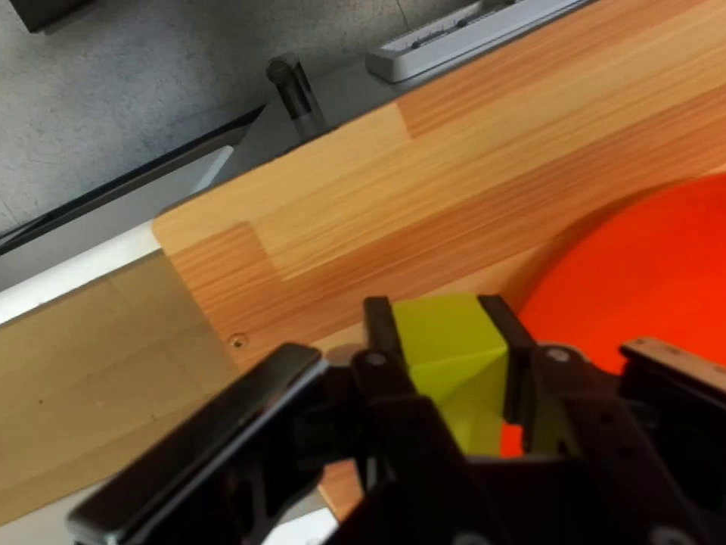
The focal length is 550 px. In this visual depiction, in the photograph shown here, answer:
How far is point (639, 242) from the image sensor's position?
227mm

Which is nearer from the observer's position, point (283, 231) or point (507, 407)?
point (507, 407)

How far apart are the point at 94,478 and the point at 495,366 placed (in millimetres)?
347

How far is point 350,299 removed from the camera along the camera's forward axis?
237 mm

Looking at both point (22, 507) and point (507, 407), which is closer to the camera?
point (507, 407)

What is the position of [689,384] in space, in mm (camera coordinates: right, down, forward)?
(68, 23, 117)

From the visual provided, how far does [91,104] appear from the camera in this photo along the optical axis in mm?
710

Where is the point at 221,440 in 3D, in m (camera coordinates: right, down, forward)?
(-0.025, 0.029, 0.096)

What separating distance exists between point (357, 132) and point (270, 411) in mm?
132

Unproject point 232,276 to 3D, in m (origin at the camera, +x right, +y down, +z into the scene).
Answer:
(-0.054, 0.002, 0.230)

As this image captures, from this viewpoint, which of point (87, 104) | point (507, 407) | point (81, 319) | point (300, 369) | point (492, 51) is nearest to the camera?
point (300, 369)

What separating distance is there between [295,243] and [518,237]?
92 millimetres

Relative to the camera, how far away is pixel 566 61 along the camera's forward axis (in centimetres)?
20.4

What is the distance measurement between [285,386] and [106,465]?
32.9 centimetres

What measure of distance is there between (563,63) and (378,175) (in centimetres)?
7.8

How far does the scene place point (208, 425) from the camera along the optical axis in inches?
3.96

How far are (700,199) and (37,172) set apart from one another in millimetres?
778

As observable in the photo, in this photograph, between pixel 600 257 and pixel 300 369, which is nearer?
pixel 300 369

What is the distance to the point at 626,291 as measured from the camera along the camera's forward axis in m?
0.24

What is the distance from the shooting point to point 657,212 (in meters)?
0.22

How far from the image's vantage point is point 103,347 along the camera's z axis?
1.102 feet

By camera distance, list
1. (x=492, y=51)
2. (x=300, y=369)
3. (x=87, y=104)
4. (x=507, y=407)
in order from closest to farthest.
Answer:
(x=300, y=369) → (x=507, y=407) → (x=492, y=51) → (x=87, y=104)

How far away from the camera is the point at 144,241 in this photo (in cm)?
22.6
